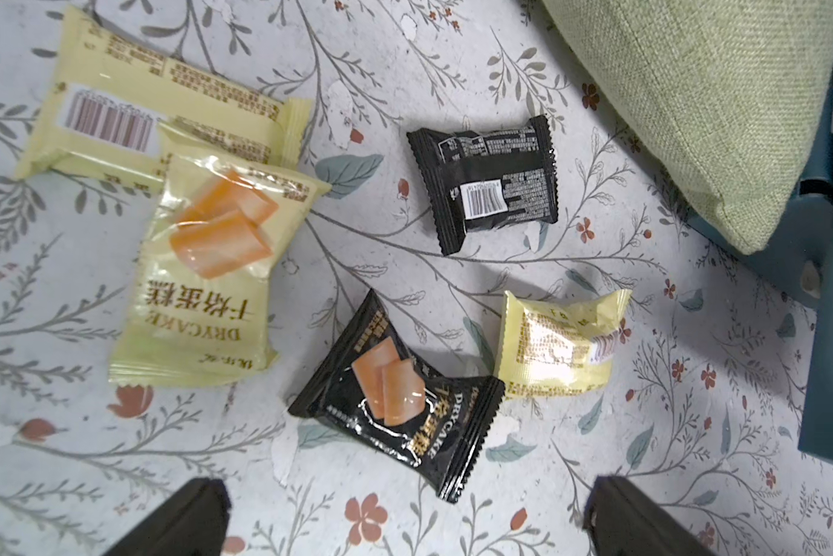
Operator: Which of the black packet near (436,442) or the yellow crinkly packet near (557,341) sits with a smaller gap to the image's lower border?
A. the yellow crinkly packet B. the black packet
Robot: B.
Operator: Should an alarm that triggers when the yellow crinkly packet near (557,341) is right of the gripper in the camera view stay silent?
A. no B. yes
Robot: A.
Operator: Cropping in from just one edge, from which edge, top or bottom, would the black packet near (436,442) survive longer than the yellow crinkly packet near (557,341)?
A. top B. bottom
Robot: A.
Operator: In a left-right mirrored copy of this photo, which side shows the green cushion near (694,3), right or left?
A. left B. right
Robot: A.
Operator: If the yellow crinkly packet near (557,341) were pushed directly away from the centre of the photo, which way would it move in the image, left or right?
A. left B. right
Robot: B.
